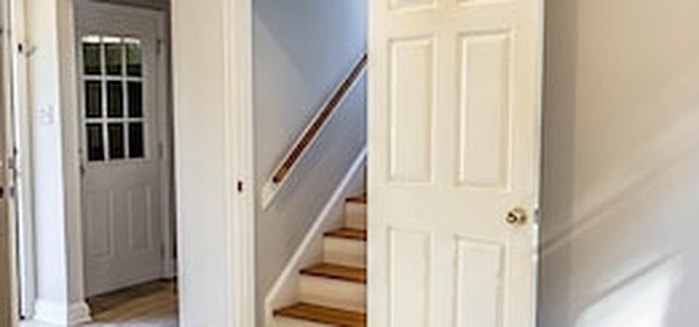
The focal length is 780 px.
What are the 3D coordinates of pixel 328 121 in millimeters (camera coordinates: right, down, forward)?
(-115, -228, 4312)

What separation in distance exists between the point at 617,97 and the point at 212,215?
198cm

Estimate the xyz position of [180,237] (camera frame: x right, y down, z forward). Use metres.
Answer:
(-0.83, 0.37, 3.87)

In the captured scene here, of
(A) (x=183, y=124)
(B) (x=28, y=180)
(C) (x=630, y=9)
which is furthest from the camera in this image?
(B) (x=28, y=180)

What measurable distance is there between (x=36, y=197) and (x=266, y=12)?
184cm

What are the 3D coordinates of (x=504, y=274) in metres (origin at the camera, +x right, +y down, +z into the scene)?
(0.56, 0.40, 2.76)

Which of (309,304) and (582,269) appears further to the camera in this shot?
(309,304)

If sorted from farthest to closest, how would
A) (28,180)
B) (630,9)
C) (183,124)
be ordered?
(28,180), (183,124), (630,9)

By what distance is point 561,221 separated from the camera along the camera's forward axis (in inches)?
109

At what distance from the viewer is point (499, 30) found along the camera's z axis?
2718mm

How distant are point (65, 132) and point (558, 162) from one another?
2915mm

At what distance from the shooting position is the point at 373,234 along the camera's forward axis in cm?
315

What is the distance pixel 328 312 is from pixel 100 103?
83.1 inches

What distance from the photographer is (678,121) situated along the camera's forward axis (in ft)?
8.32

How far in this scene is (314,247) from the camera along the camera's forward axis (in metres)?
4.30

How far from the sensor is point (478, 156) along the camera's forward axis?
2.81m

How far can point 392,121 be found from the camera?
3.06 meters

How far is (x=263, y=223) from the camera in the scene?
12.8 feet

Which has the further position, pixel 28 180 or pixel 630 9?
pixel 28 180

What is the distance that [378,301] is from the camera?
3166mm

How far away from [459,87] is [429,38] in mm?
225

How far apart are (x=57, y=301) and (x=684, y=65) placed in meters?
3.62
